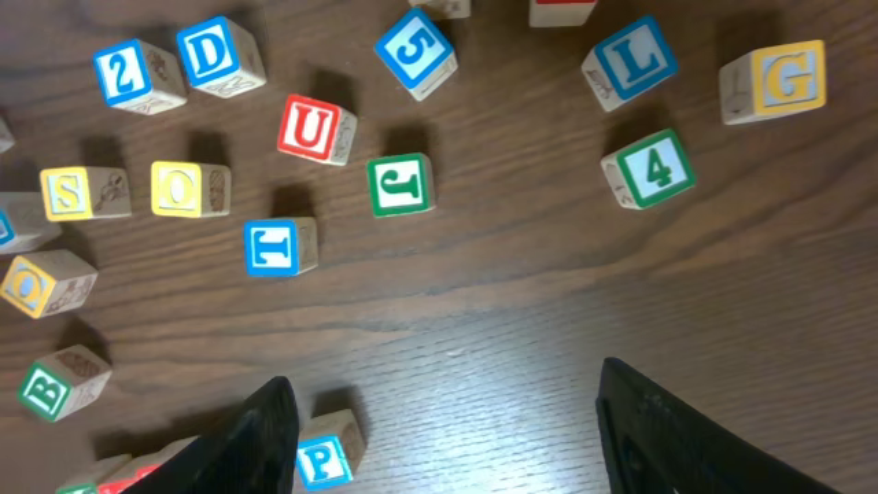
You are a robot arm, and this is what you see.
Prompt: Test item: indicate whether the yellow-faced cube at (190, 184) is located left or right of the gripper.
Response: left

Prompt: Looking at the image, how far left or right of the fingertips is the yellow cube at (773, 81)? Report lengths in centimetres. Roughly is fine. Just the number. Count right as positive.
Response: 15

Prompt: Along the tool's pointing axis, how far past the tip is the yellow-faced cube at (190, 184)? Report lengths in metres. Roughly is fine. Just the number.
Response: 0.16

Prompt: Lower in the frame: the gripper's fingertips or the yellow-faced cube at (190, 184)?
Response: the gripper's fingertips

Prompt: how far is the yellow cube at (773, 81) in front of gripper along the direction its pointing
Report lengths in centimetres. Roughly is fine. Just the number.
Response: 14

